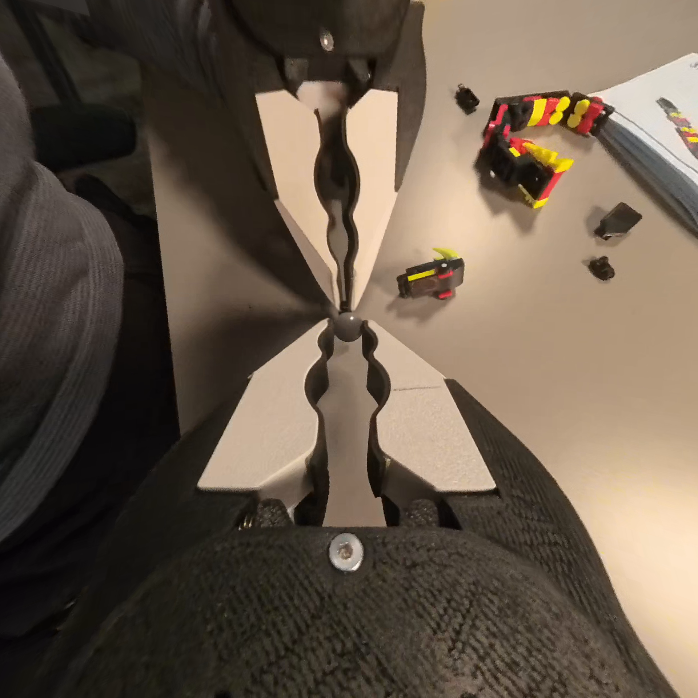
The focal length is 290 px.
If you measured straight from the spot at pixel (171, 260) to the spot at pixel (5, 160) with a ruler, what would you get? approx 10 centimeters
What is the distance between the instruction booklet near (657, 151) and the spot at pixel (474, 277), measured point to point? approx 14 centimeters
How far is the spot at pixel (315, 205) away from the spot at pixel (247, 32)? Roughly 7 centimeters.
What's the extra depth of the spot at pixel (474, 277) beyond the spot at pixel (247, 32)? About 7 centimeters.
